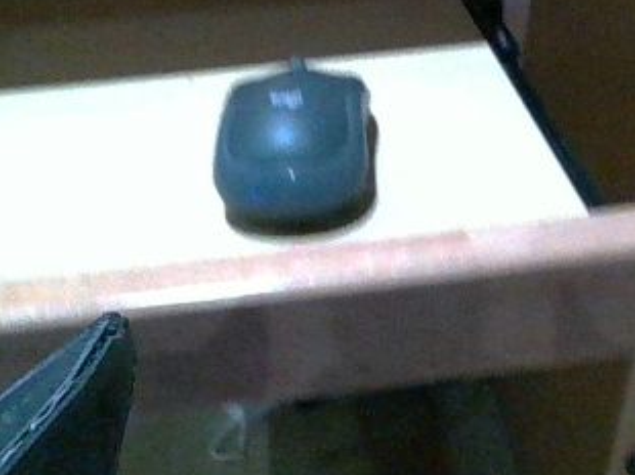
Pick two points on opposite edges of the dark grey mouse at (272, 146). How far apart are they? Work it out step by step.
True size ≈ 5.7 cm
Endpoints: (216, 146), (375, 146)
Apparent size = 375 - 216 = 159 px
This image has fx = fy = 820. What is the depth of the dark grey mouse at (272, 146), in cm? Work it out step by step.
Depth = focal length · true size / apparent size = 820 · 5.7 / 159 = 29.4 cm
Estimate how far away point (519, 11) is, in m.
0.413
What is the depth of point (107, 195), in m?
0.306
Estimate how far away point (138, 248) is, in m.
0.278
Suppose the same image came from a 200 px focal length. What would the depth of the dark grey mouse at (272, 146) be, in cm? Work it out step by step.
Depth = focal length · true size / apparent size = 200 · 5.7 / 159 = 7.2 cm
